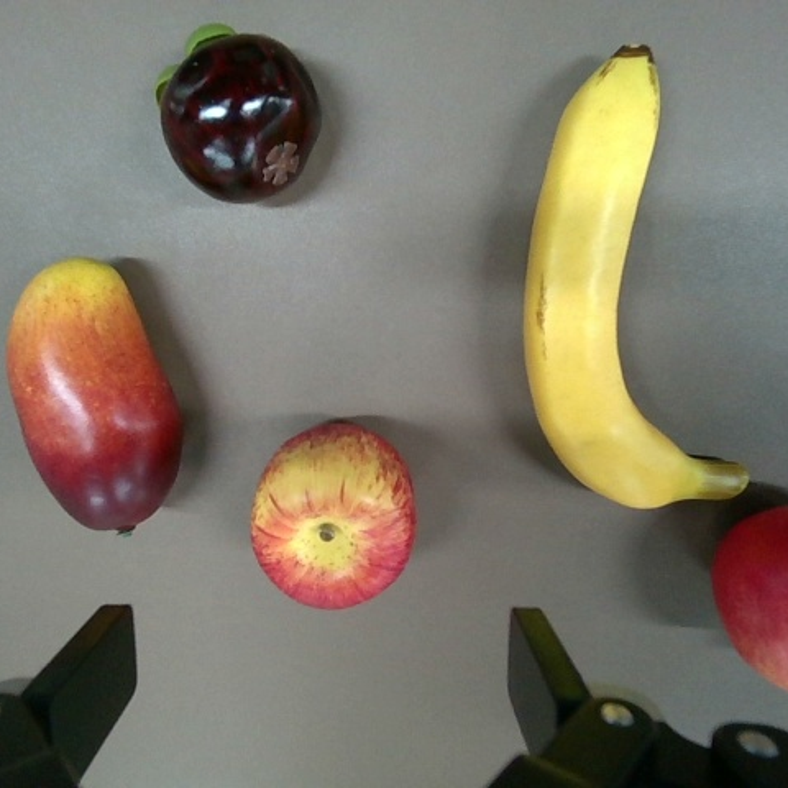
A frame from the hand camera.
wondering how long the red-yellow mango at x=94, y=394 is 0.113 m
I'd like to know the width of the red-yellow mango at x=94, y=394. 0.062 m
What width must the gripper clear to close on the apple at x=334, y=514? 0.066 m
Estimate the distance that separates the red-yellow mango at x=94, y=394 and the banana at x=590, y=296. 0.200 m
